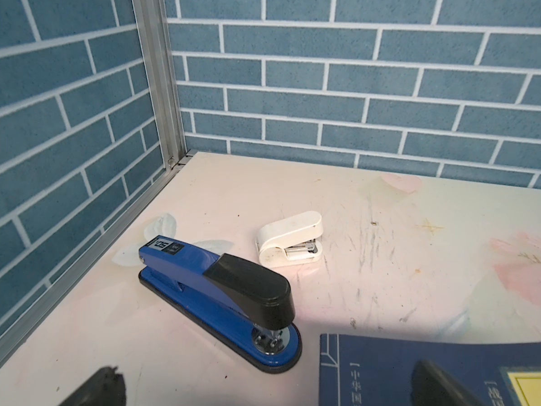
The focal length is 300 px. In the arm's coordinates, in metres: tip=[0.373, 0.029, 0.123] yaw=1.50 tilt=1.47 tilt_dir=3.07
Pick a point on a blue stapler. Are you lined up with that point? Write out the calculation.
Blue stapler: at (218, 296)
Spot straight below the gripper: below the image
Offset right in the image ≈ -0.034 m
Offset up in the image ≈ 0.094 m
Image right, in the arm's axes = (cos(yaw), sin(yaw)) = (cos(1.50), sin(1.50)) = (0.071, 0.997)
Image up, in the arm's axes = (-sin(yaw), cos(yaw)) = (-0.997, 0.071)
Move = offset right * image right + offset up * image up = -0.034 * (0.071, 0.997) + 0.094 * (-0.997, 0.071) = (-0.096, -0.027) m
New position = tip + move = (0.373, 0.029) + (-0.096, -0.027) = (0.277, 0.002) m
Length of the move = sqrt((-0.096)^2 + (-0.027)^2) = 0.100 m
Lined up (within 0.02 m)? 0.100 >= 0.02, so no
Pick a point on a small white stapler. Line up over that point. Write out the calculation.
Small white stapler: at (289, 239)
Spot straight below the gripper: below the image
Offset right in the image ≈ 0.022 m
Offset up in the image ≈ 0.162 m
Image right, in the arm's axes = (cos(yaw), sin(yaw)) = (cos(1.50), sin(1.50)) = (0.071, 0.997)
Image up, in the arm's axes = (-sin(yaw), cos(yaw)) = (-0.997, 0.071)
Move = offset right * image right + offset up * image up = 0.022 * (0.071, 0.997) + 0.162 * (-0.997, 0.071) = (-0.160, 0.033) m
New position = tip + move = (0.373, 0.029) + (-0.160, 0.033) = (0.213, 0.062) m
Length of the move = sqrt((-0.160)^2 + 0.033^2) = 0.163 m
Already lined up (within 0.02 m)? 0.163 >= 0.02, so no
